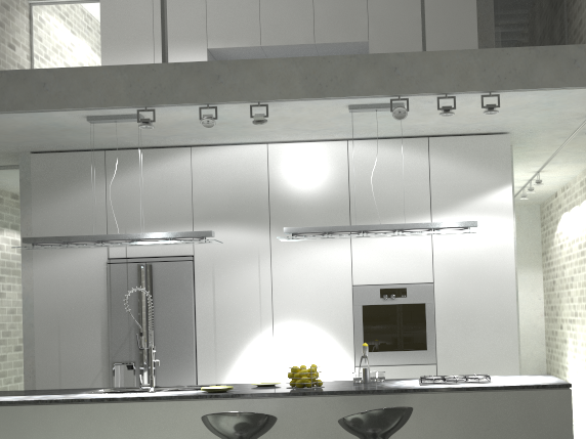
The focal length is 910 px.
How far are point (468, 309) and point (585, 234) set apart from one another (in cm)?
299

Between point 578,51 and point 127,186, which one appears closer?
point 578,51

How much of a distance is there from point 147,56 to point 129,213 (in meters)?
2.95

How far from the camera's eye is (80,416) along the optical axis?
19.8 ft

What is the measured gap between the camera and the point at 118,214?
8.12 meters

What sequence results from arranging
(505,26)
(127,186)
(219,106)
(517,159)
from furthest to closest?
(505,26)
(517,159)
(127,186)
(219,106)

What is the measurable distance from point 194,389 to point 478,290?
102 inches

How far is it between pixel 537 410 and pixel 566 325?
5966mm

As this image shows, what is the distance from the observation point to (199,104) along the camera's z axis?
6590mm

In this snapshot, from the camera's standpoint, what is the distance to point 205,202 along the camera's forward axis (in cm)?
803

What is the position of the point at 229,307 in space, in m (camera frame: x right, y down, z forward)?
(-0.54, 0.77, 7.91)

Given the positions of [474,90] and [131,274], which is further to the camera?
[131,274]

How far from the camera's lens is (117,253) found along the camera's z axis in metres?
8.09

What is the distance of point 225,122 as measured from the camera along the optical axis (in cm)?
720

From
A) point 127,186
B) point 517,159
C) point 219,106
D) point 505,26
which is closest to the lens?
point 219,106

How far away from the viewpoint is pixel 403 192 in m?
7.83

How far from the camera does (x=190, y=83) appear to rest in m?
6.59

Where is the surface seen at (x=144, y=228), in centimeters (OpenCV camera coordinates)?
(-129, 9, 808)

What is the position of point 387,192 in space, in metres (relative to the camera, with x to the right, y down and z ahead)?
(0.82, -0.23, 7.85)

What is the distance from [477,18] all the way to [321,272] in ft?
15.0

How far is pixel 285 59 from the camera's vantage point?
6.53 meters

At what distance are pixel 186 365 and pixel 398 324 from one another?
185 cm

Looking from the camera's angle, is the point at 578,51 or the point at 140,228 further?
the point at 140,228
